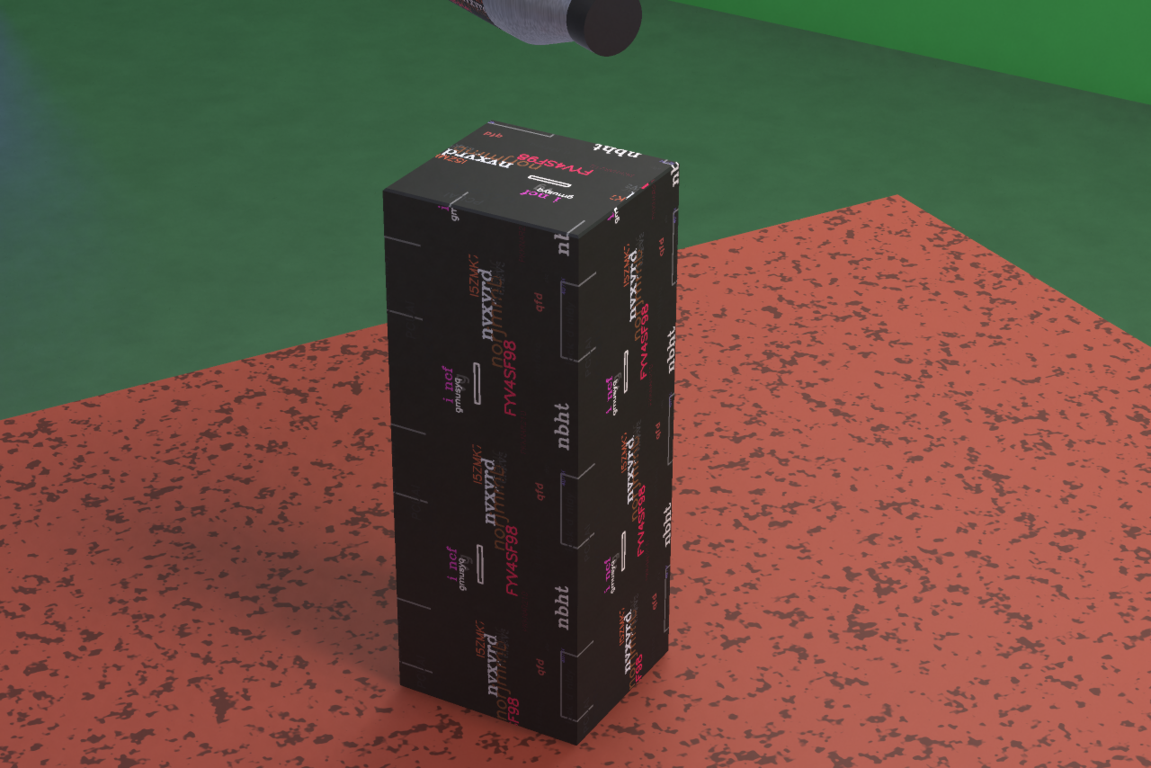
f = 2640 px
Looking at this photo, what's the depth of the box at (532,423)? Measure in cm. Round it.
87 centimeters.
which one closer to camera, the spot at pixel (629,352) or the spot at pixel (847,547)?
The spot at pixel (629,352).
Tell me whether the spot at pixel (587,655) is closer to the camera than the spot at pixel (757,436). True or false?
True.
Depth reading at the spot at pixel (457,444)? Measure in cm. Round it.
89 centimeters.
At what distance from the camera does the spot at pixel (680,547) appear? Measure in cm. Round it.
104 centimeters.
